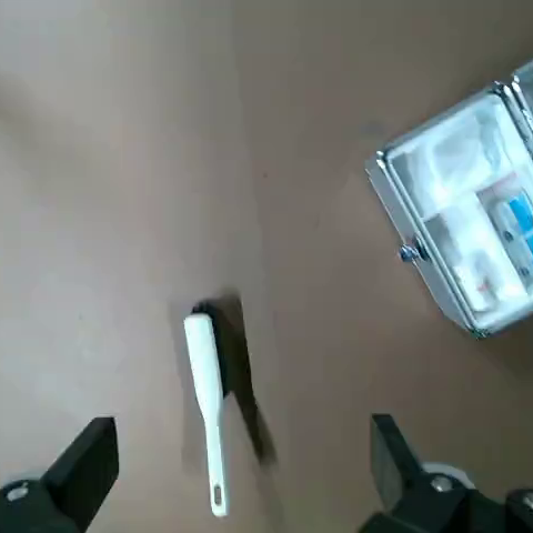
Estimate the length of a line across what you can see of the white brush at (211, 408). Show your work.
Physical size ≈ 27.6 cm
Edge pixels: (197, 313), (227, 513)
Apparent size = √((227 - 197)² + (513 - 313)²) = 202 px
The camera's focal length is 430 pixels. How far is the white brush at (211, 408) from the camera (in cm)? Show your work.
Distance = focal length · physical size / apparent size = 430 · 27.6 / 202 = 58.8 cm
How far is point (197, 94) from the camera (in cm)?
60.2
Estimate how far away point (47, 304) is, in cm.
65.6
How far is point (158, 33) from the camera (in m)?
0.595
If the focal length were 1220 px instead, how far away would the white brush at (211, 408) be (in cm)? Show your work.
Distance = focal length · physical size / apparent size = 1220 · 27.6 / 202 = 166.7 cm
